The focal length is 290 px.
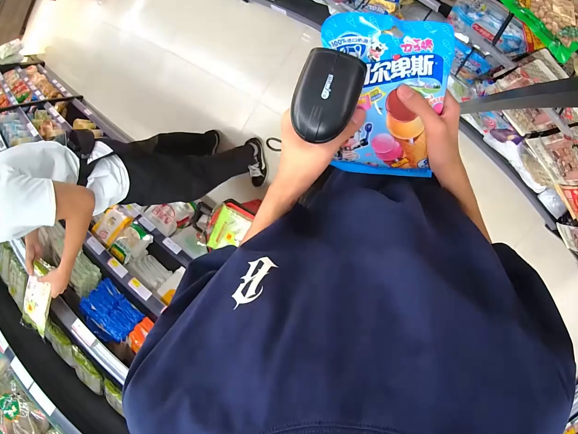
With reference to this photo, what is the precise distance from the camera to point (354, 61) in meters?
0.257

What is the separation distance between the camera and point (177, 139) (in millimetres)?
1314

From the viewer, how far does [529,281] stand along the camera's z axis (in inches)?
9.47

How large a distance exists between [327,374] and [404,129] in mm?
282

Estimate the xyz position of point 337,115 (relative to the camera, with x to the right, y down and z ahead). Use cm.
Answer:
(4.7, -10.3, 27.4)

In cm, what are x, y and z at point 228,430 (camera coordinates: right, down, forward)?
(-4.4, 13.7, 14.6)

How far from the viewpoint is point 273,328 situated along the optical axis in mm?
207

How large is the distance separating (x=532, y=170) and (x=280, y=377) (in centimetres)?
116.8

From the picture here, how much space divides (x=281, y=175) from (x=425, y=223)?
17.4 centimetres

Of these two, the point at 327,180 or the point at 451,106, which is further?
the point at 327,180

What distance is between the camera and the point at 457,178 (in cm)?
31.7

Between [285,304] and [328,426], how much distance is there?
0.110 metres

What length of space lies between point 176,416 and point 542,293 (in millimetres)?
387

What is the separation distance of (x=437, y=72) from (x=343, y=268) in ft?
0.822

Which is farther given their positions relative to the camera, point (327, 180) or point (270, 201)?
point (327, 180)

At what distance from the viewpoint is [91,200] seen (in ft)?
1.911

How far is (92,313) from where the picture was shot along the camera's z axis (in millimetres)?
845

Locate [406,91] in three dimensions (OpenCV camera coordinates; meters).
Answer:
(0.130, -0.146, 0.285)

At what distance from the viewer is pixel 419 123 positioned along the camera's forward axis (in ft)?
1.007

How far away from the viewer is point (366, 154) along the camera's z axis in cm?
34.9
